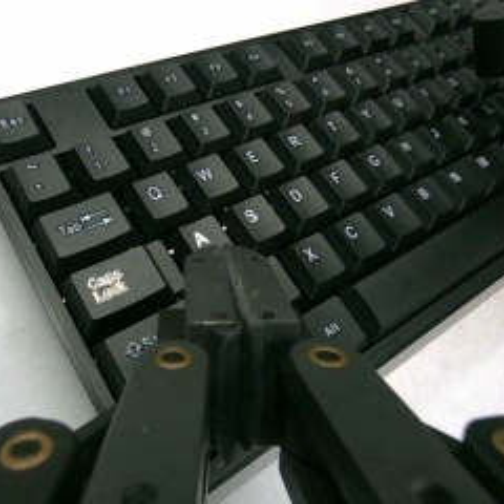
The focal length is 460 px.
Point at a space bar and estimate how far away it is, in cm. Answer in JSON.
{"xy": [387, 299], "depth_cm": 13.7}
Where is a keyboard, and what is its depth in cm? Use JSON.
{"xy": [316, 143], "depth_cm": 15.9}
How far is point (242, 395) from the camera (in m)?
0.077
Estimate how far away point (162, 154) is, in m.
0.142
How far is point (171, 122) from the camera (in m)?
0.154
